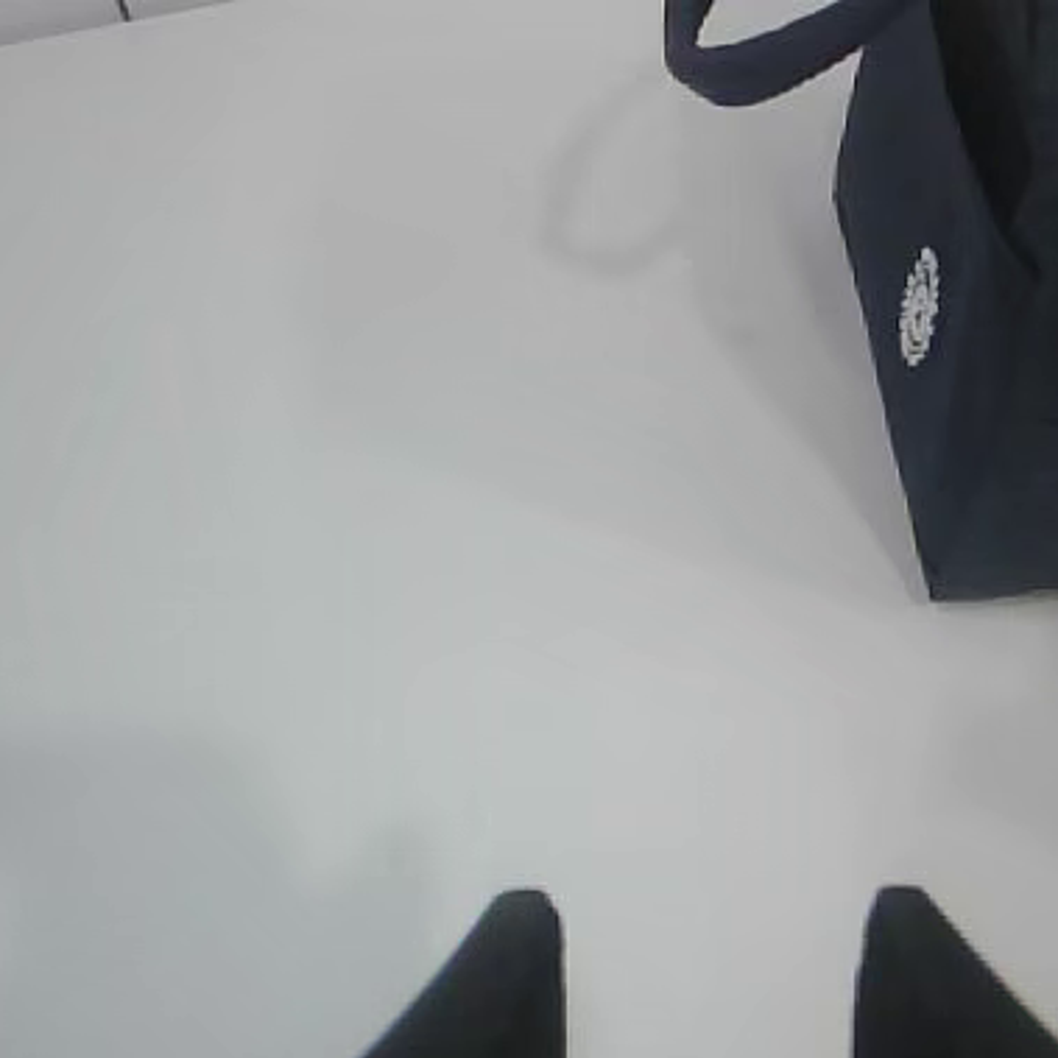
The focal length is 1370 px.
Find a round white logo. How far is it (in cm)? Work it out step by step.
Position in the image: (919, 308)
Edge pixels: (911, 367), (927, 250)
Size in the image = √((927 - 911)² + (367 - 250)²) = 118 px
True size ≈ 3.4 cm
Distance from the camera = focal length · true size / size in the image = 1370 · 3.4 / 118 = 39.5 cm
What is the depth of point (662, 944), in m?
0.363
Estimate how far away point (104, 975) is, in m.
0.367
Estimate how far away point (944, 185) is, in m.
0.377
